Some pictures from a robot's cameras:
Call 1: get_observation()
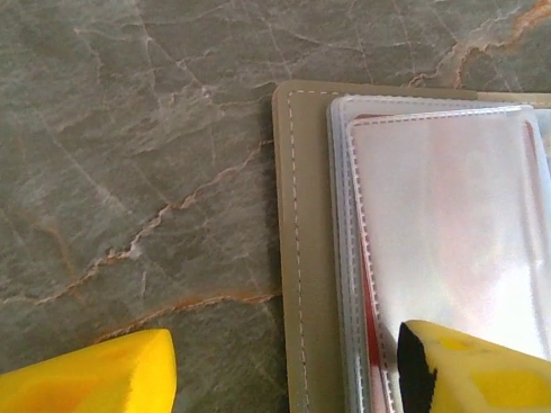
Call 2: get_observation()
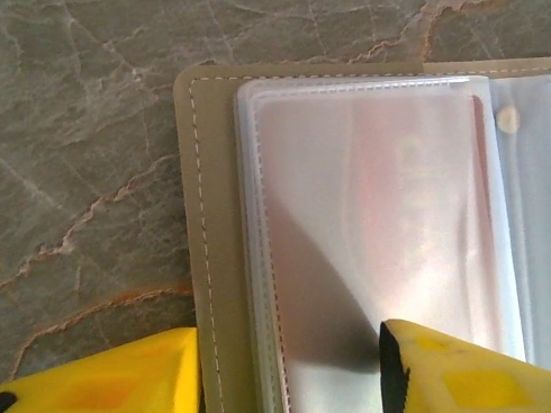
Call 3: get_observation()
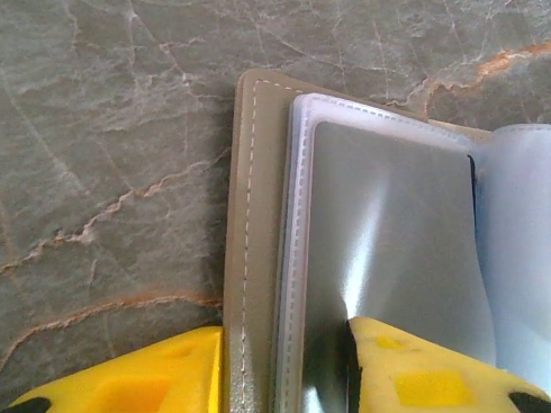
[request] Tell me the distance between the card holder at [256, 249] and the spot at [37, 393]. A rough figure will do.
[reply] Approximately 45 mm
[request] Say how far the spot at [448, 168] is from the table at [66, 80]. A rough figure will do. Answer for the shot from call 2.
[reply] Approximately 85 mm
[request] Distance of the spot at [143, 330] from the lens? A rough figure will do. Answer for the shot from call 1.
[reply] Approximately 95 mm
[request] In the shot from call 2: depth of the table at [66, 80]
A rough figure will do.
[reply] Approximately 92 mm
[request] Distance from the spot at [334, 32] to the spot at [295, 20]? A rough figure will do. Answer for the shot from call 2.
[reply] Approximately 10 mm
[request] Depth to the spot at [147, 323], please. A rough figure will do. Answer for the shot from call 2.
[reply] Approximately 96 mm
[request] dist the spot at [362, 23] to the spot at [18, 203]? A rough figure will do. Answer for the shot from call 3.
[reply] Approximately 95 mm
